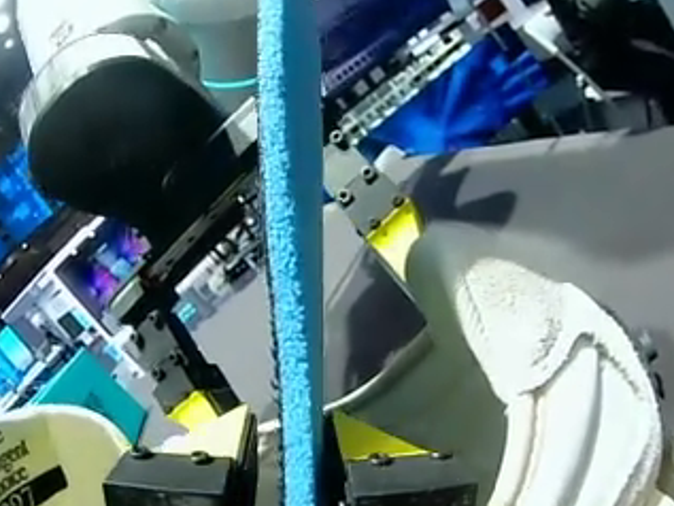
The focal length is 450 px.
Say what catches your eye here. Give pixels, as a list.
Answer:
- shoe (560, 398)

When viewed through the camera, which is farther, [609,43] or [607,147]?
[609,43]

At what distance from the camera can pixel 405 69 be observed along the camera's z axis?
2397 millimetres

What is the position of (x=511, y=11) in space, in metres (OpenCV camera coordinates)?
(2.032, -2.737, 4.348)

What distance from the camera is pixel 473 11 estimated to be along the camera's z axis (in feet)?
6.773

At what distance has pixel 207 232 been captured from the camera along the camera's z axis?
0.194m

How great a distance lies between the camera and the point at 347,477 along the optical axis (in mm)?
79

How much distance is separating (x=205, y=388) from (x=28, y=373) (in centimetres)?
623.6

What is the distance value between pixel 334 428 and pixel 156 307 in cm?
12.3

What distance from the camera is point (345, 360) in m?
0.362

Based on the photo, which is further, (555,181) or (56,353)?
(56,353)

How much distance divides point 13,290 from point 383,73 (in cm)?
552.0

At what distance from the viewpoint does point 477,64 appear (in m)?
2.360

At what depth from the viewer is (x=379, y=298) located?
414 mm

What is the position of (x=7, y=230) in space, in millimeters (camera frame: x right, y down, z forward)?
(-4374, -287, 4835)

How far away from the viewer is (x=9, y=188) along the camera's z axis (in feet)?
15.513

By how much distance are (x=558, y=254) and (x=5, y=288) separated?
21.639ft

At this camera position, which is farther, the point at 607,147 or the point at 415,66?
the point at 415,66
